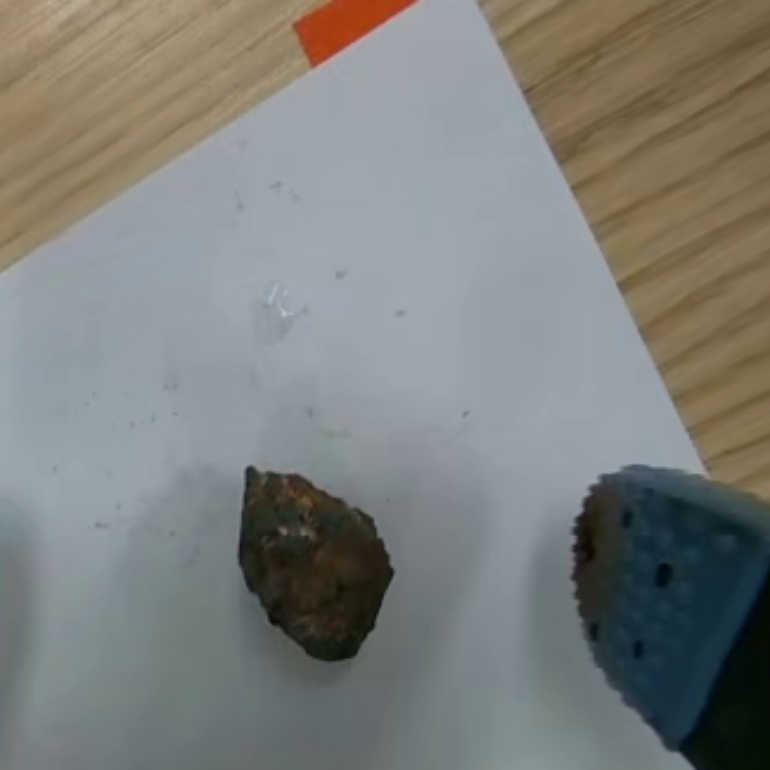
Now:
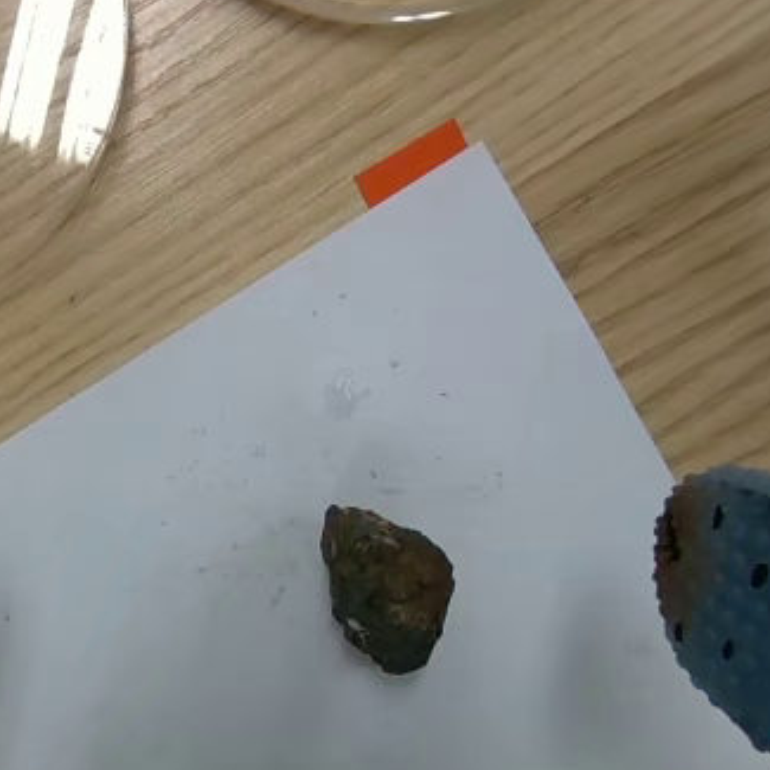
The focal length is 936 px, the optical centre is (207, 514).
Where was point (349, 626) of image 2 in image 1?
[273, 603]
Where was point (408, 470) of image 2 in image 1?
[355, 406]
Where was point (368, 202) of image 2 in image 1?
[311, 59]
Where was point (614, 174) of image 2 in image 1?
[635, 22]
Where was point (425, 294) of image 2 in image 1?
[381, 183]
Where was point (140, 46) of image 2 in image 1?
out of view
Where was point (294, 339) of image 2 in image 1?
[215, 241]
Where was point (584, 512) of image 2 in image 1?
[568, 460]
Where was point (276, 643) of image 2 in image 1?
[192, 610]
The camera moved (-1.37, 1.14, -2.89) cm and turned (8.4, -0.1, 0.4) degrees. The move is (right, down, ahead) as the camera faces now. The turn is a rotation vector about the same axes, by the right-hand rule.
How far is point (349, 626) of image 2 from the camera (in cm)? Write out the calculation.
In image 1: (273, 603)
Lens distortion: small
Without the rotation = (273, 603) rotated by (-8.4, 0.1, -0.4) degrees = (277, 744)
Shift in y = 744 - 626 = 118 px
Pixels from centre = 744 - 514 = 230 px
Depth = (focal length * move down - pixels from centre * move ahead) / shift = (936 * 1.14 - 230 * (-2.89)) / 118 = (1067.04 - (-664.7)) / 118 = 1731.74 / 118 = 14.7 cm
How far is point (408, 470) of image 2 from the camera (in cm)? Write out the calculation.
In image 1: (355, 406)
Lens distortion: small
Without the rotation = (355, 406) rotated by (-8.4, 0.1, -0.4) degrees = (355, 543)
Shift in y = 543 - 470 = 73 px
Pixels from centre = 543 - 514 = 29 px
Depth = (focal length * move down - pixels from centre * move ahead) / shift = (936 * 1.14 - 29 * (-2.89)) / 73 = (1067.04 - (-83.81)) / 73 = 1150.85 / 73 = 15.8 cm
